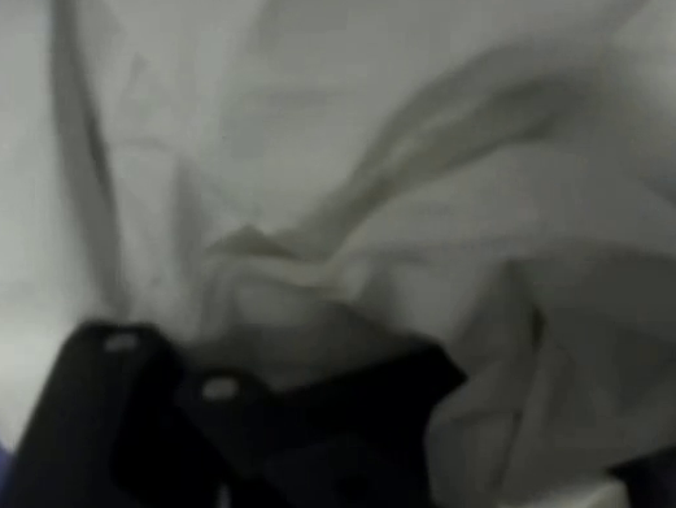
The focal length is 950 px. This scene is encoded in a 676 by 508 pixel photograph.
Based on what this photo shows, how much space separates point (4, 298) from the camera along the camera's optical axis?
0.144 m

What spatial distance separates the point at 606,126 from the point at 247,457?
67 mm

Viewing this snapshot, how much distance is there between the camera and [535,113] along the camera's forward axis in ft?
0.435

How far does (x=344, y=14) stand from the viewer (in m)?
0.128

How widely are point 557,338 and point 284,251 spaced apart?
0.039m

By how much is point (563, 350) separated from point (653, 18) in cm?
4.6

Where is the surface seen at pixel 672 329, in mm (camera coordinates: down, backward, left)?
(10, -124, -43)

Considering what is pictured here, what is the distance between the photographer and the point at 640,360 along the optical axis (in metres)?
0.126

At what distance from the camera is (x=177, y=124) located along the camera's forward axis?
0.434 feet

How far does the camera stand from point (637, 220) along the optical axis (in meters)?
0.126

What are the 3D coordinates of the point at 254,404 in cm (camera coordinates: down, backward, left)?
(1.8, -11.4, 1.0)

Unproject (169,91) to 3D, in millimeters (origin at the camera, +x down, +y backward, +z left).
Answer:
(-23, -131, 24)

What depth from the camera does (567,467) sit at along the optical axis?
0.121 meters

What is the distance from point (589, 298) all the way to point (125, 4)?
7.4 cm

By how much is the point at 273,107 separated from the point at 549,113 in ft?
0.126

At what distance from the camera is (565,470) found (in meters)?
0.121

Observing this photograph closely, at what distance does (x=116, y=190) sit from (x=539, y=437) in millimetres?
67

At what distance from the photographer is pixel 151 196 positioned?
0.445 feet
